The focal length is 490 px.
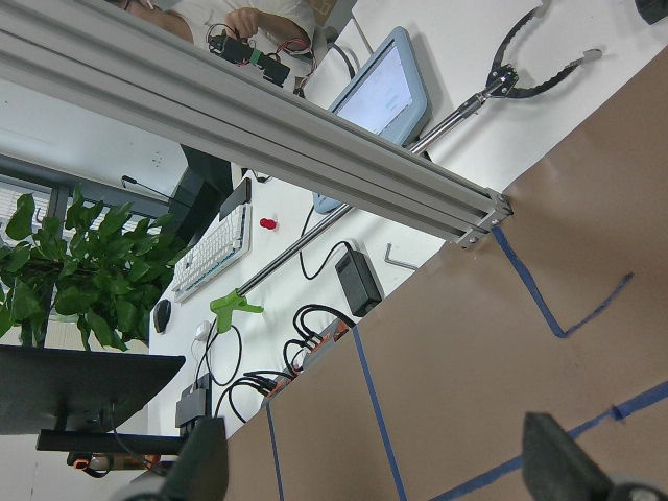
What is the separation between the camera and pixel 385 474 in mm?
556

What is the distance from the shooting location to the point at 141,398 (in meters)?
1.02

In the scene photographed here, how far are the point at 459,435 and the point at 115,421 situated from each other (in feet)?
2.84

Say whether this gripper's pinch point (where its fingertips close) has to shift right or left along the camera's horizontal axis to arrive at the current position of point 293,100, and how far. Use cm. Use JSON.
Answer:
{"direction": "left", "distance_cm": 4.3}

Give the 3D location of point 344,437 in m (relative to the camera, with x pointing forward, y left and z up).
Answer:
(0.625, -0.011, -0.241)

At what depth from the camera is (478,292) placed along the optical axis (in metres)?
0.51

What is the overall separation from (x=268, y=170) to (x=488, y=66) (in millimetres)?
441

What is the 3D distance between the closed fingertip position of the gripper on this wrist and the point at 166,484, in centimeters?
7.0

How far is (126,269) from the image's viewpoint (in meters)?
2.76

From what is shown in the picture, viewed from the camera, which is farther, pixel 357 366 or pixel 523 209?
pixel 357 366

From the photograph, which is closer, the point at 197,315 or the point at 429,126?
the point at 429,126

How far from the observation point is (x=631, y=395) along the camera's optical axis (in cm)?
37.5

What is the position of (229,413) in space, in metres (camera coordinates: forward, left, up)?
(1.017, 0.224, -0.342)

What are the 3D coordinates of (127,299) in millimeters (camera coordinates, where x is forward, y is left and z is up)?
(2708, 1162, -270)

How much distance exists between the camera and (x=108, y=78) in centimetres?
29.7

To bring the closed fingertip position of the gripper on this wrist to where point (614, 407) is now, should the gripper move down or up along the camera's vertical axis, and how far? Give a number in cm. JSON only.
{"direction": "down", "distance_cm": 6.7}

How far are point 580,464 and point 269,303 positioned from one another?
92.5 centimetres

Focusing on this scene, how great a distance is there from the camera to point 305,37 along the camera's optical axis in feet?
4.32

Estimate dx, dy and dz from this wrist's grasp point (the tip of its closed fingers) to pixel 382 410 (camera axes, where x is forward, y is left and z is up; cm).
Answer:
(42.3, -4.4, -13.5)

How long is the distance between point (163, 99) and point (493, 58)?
0.51 metres

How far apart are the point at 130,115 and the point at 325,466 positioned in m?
0.51

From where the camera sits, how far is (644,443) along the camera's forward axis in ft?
1.18

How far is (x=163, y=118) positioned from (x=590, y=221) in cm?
36.5

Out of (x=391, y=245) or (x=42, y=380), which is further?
(x=42, y=380)

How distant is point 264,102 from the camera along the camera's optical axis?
33.6cm

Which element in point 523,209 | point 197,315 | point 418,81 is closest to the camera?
point 523,209

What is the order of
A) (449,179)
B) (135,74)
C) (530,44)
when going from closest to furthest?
1. (135,74)
2. (449,179)
3. (530,44)
